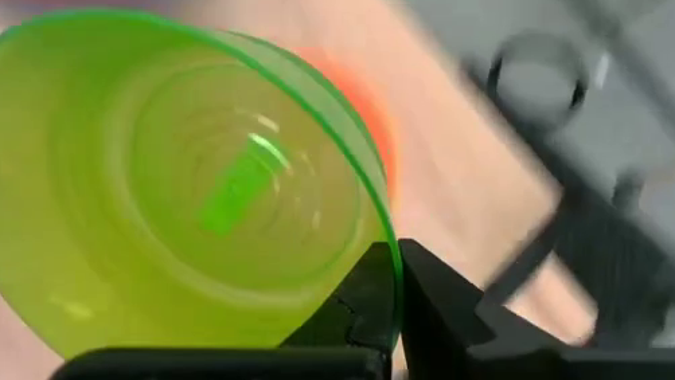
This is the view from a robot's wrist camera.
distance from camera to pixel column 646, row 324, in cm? 80.0 cm
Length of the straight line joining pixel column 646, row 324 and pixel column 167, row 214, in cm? 94.4 cm
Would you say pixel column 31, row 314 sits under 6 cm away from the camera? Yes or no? No
